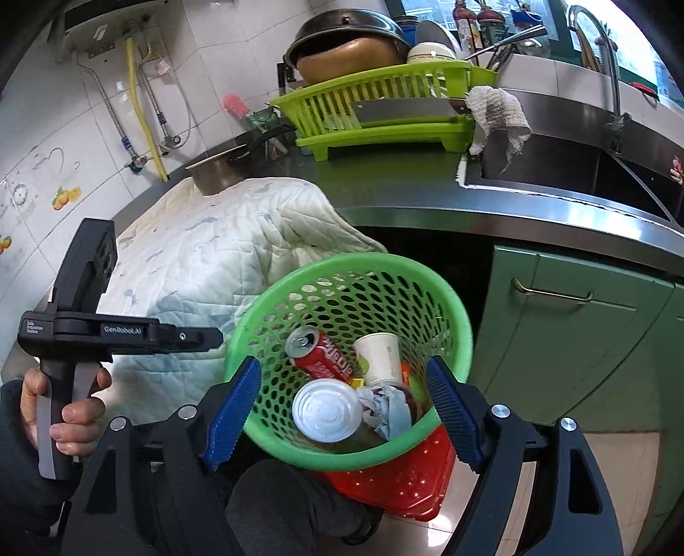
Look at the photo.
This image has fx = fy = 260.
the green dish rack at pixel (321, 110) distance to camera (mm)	448
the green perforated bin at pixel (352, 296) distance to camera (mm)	389
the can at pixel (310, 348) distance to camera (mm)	341
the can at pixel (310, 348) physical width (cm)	6
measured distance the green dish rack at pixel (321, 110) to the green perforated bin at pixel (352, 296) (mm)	387
